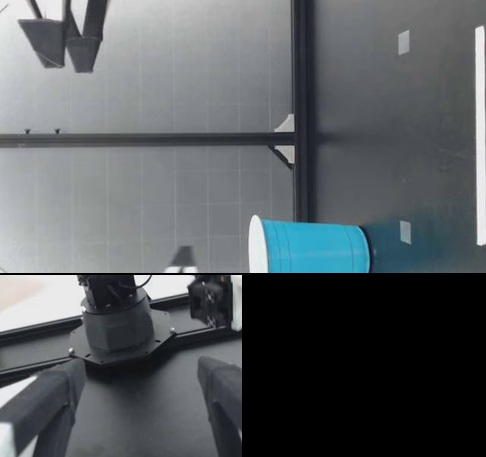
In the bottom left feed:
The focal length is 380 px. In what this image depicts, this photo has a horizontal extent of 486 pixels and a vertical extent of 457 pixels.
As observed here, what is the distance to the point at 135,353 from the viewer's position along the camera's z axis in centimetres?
64.9

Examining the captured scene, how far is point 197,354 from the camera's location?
2.143 feet

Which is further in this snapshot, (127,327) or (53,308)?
(53,308)

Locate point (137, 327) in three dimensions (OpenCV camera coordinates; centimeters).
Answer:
(2.9, -6.7, 65.0)

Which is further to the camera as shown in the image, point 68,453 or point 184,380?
point 184,380

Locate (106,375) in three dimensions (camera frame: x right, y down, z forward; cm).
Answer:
(-2.4, 1.6, 65.2)

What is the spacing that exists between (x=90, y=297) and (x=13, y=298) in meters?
0.289

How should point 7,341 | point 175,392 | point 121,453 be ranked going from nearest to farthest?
point 121,453, point 175,392, point 7,341

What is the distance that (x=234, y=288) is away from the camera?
0.332 meters

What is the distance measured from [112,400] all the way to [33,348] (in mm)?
281

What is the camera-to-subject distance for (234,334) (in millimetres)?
685

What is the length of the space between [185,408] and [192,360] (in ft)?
0.418

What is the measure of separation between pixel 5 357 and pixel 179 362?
36.7 cm

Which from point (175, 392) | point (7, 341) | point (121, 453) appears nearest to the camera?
point (121, 453)

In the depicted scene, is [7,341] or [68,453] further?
[7,341]

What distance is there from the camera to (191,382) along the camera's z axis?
585mm

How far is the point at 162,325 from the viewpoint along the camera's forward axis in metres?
0.704

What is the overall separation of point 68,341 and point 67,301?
0.177 metres

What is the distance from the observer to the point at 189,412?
0.526 metres

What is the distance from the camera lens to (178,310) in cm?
81.8

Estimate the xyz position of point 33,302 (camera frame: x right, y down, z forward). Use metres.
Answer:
(-0.198, -0.144, 0.862)

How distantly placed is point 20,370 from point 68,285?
0.838 ft

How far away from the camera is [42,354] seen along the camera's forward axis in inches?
29.97
